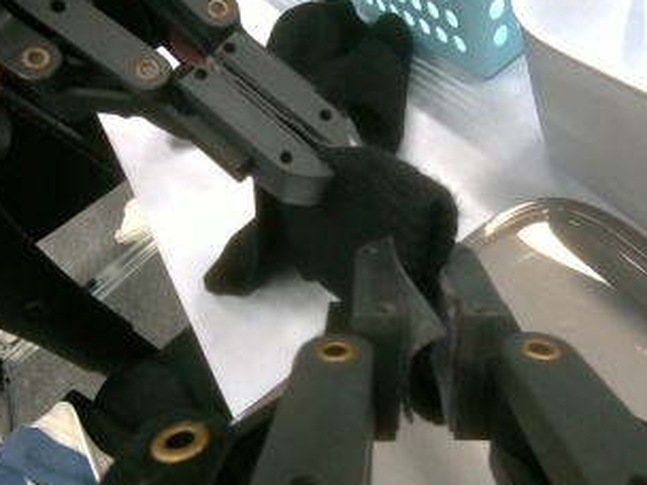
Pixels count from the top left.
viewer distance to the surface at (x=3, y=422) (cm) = 130.4
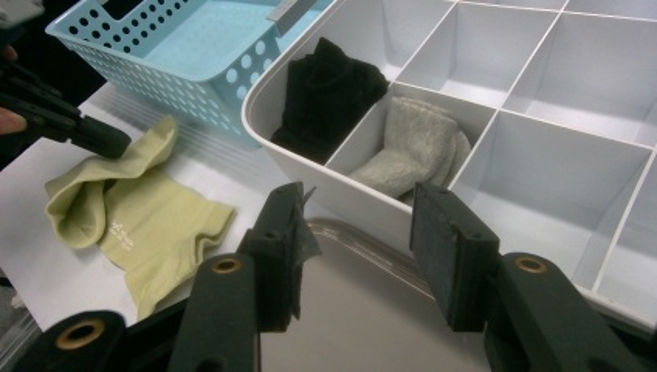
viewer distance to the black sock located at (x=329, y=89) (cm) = 17.4
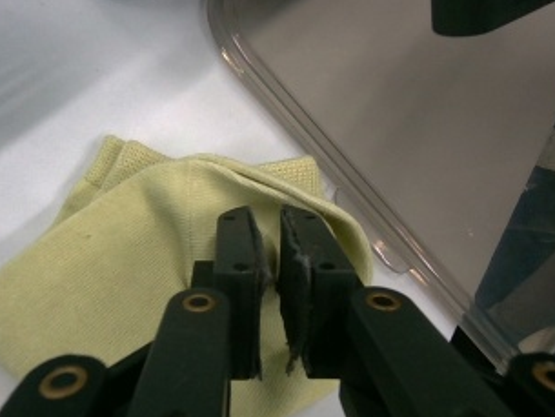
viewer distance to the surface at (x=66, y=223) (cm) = 8.6
